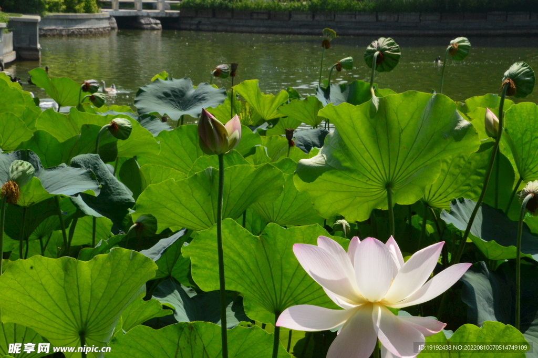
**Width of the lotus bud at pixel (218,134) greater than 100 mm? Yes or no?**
no

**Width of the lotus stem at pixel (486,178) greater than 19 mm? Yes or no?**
no

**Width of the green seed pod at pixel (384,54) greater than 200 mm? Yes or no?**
no

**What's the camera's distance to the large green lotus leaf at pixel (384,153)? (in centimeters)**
Its depth is about 137.5 cm.

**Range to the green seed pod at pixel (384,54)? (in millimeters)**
Close to 1779 mm.

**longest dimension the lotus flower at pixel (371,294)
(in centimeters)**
Probably 23.8 cm.

